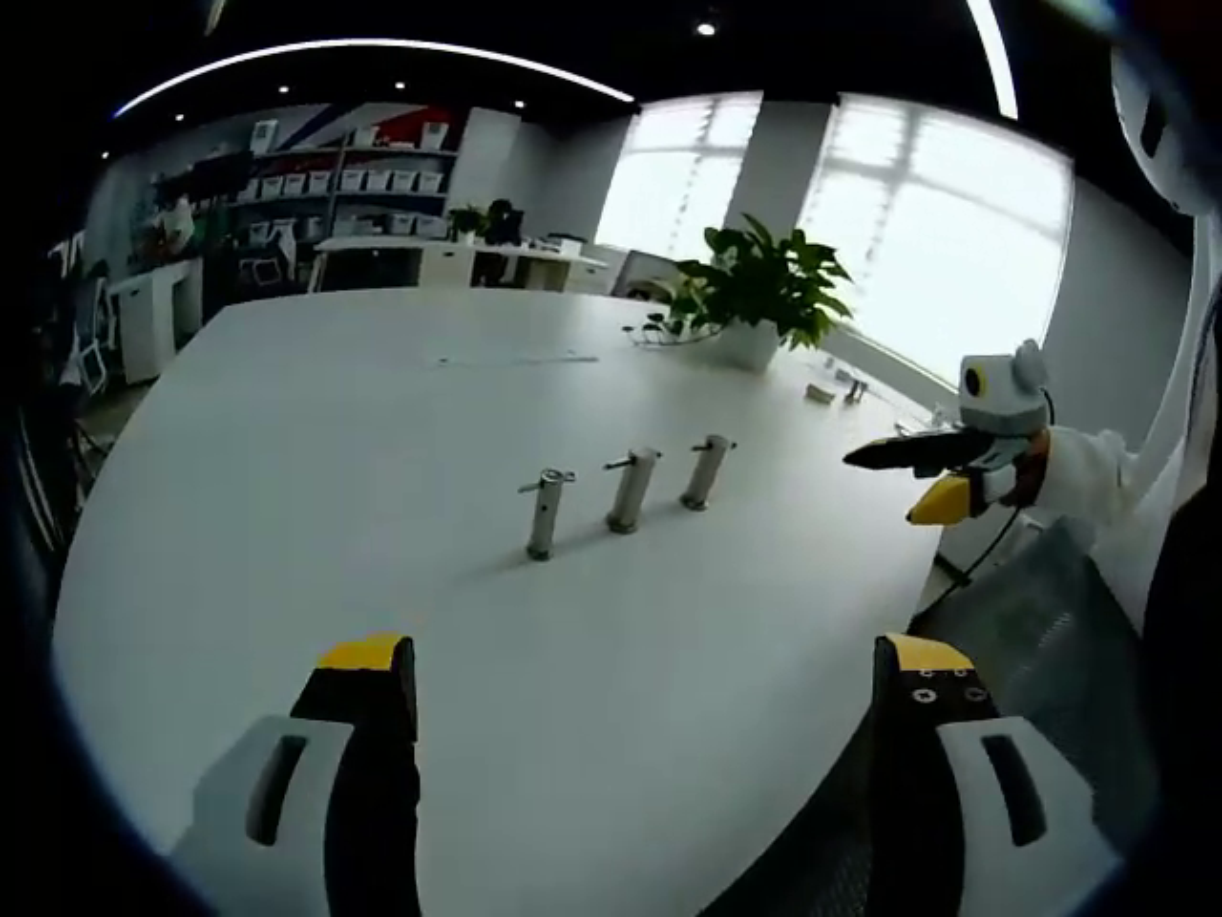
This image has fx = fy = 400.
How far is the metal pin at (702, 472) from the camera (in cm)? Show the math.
Physical size ≈ 7.0 cm
Edge pixels: (686, 507), (720, 436)
Size in pixels = √((720 − 686)² + (507 − 436)²) = 79 px
Distance from the camera = focal length × physical size ÷ size in pixels = 400 × 7.0 ÷ 79 = 35.4 cm
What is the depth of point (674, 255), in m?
3.248
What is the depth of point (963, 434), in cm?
25.6
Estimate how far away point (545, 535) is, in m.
0.247
